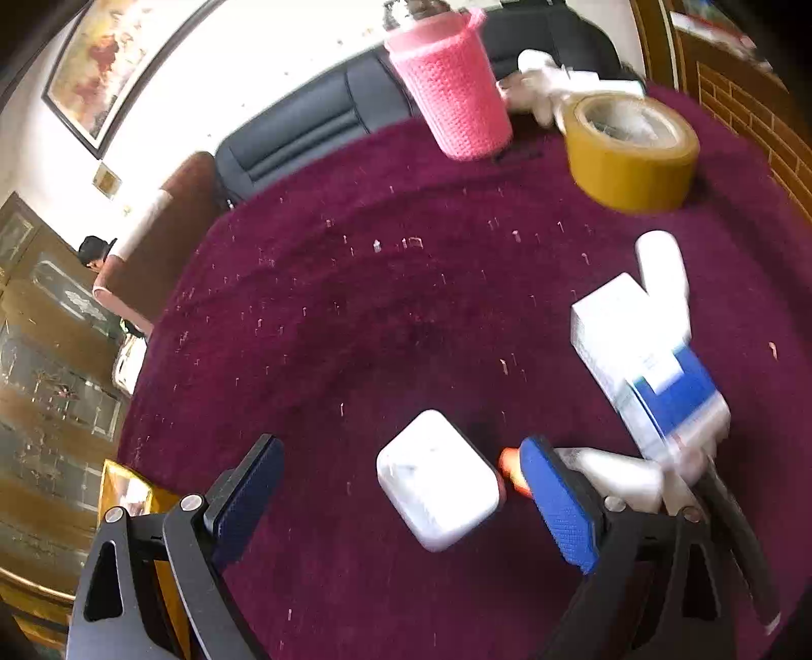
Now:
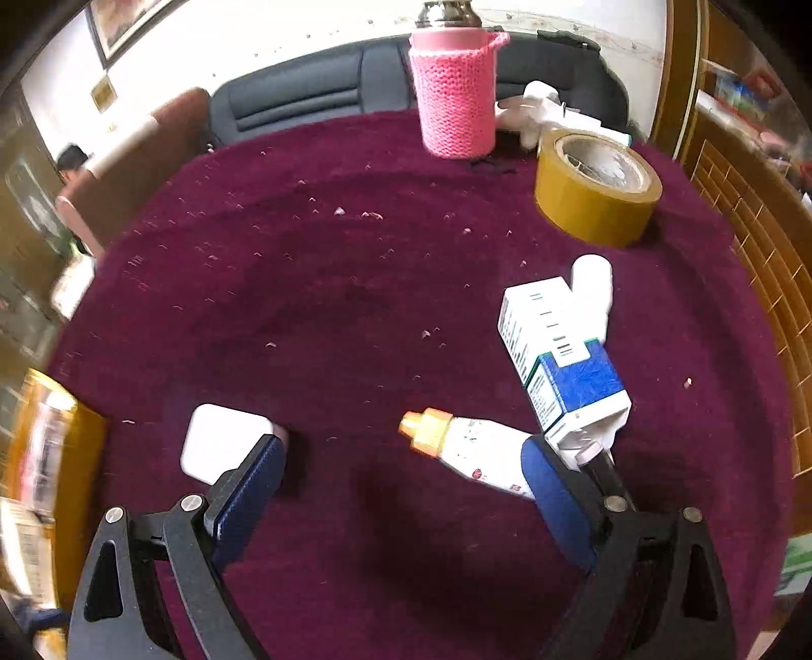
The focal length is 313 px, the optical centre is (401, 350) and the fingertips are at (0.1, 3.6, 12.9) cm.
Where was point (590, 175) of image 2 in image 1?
[620, 137]
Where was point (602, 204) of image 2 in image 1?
[646, 169]
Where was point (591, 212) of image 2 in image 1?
[636, 180]
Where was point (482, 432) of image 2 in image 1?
[583, 462]
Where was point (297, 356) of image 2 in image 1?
[373, 412]
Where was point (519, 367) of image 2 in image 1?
[604, 384]
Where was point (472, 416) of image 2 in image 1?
[567, 445]
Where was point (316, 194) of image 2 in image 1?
[348, 231]
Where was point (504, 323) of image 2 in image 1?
[578, 339]
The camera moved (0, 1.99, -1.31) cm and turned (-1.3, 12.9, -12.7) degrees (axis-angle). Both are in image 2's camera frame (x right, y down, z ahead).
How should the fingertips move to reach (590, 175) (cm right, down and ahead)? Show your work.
Same point in image 1: (620, 137)
Lens distortion: too large to triangulate
Estimated depth ≈ 20.2 cm
Right of the camera ≈ 16.4 cm
Down from the camera ≈ -15.2 cm
Offset = (right, down, depth) - fingertips = (16.4, -15.2, 20.2) - (0.1, 3.6, 12.9) = (16.3, -18.8, 7.3) cm
Between the fingers? no
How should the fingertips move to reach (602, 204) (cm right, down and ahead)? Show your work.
Same point in image 1: (646, 169)
Lens distortion: too large to triangulate
Estimated depth ≈ 17.0 cm
Right of the camera ≈ 14.3 cm
Down from the camera ≈ -10.4 cm
Offset = (right, down, depth) - fingertips = (14.3, -10.4, 17.0) - (0.1, 3.6, 12.9) = (14.2, -14.0, 4.1) cm
Between the fingers? no
